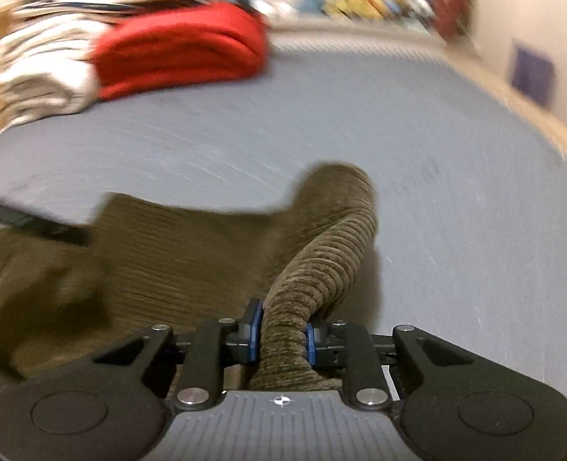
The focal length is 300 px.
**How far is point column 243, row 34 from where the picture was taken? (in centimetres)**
Approx. 73.1cm

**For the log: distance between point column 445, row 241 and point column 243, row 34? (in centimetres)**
Approx. 76.6cm

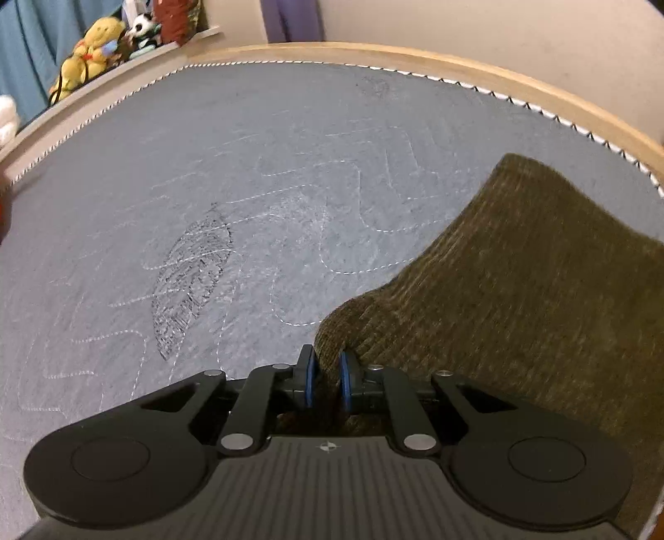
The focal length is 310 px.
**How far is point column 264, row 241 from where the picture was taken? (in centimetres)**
Approx. 22.9cm

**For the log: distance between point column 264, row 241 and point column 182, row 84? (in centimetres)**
Approx. 79.7cm

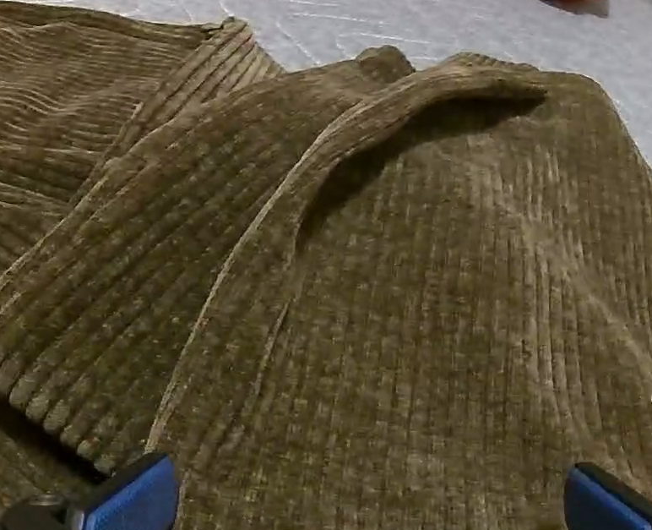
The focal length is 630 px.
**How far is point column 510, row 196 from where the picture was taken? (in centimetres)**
Approx. 27.0cm

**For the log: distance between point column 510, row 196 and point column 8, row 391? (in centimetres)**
Approx. 21.3cm

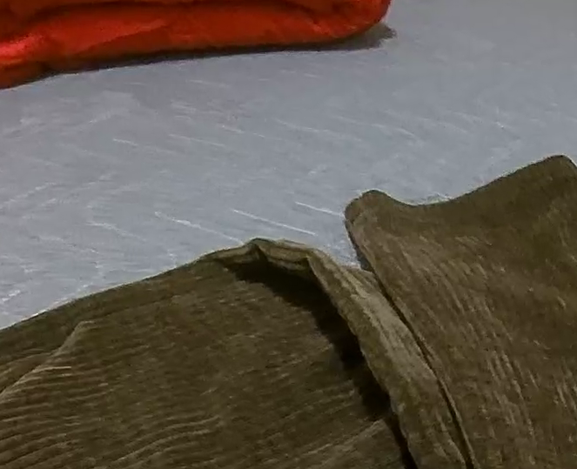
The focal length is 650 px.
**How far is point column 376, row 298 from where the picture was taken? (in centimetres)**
Approx. 34.0cm

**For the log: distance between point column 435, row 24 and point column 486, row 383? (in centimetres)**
Approx. 70.5cm

